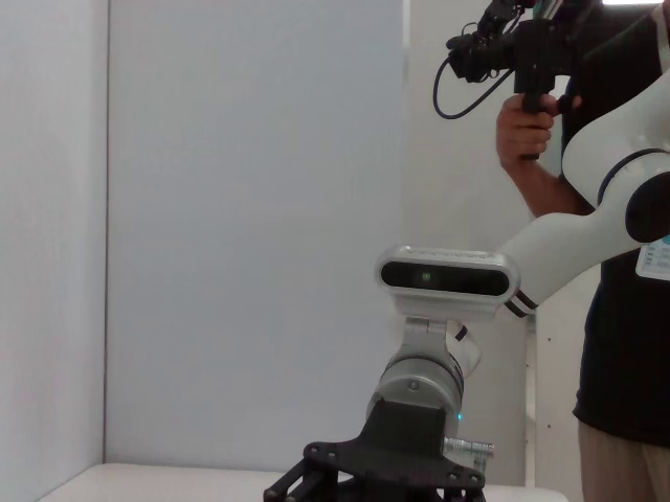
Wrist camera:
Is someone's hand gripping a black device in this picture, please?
Yes, near the top right.
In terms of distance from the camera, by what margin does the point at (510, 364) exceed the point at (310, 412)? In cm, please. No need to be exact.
It's 93 cm farther away.
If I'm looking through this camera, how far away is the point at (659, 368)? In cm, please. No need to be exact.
The point at (659, 368) sits about 86 cm away.
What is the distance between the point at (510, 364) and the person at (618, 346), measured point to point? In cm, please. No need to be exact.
My estimate is 86 cm.
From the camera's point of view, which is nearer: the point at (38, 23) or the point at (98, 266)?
Pretty sure it's the point at (38, 23).
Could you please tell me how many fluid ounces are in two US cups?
16 US fluid ounces.
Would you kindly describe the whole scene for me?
A white robot arm reaches in from the right, with a silver camera-like unit and a black gripper near the bottom of the view. Behind it, a person in a dark top and beige bottoms holds up a black device with a cable. Plain pale walls or panels fill much of the background.
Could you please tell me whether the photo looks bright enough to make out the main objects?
Yes, the scene is bright enough to see the main objects clearly.
